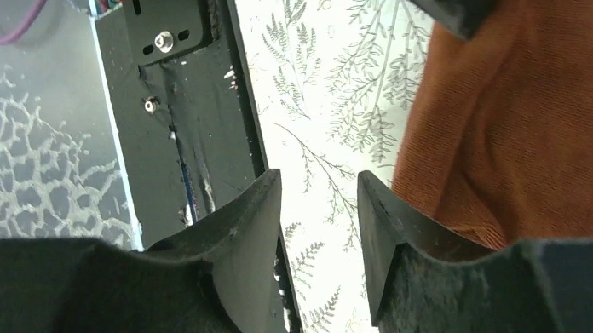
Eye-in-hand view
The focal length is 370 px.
Query: L/R offset to the brown towel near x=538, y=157 from the tips? Measure in cm.
Result: 10.2 cm right
